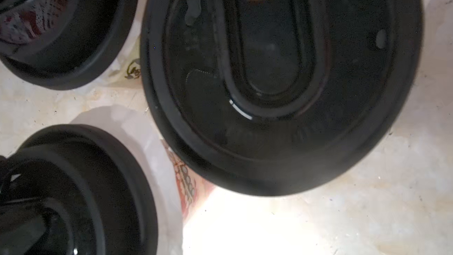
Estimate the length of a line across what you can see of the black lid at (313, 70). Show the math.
Real span ≈ 8.0 cm
Edge pixels: (142, 70), (415, 70)
Span in pixels = 415 − 142 = 273 px
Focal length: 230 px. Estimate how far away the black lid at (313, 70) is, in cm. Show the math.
Depth = focal length × real span ÷ span in pixels = 230 × 8.0 ÷ 273 = 6.7 cm
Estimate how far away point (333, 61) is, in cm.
6.6
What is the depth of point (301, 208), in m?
0.250
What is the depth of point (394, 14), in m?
0.062
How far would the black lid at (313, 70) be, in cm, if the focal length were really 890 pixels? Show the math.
Depth = focal length × real span ÷ span in pixels = 890 × 8.0 ÷ 273 = 26.1 cm
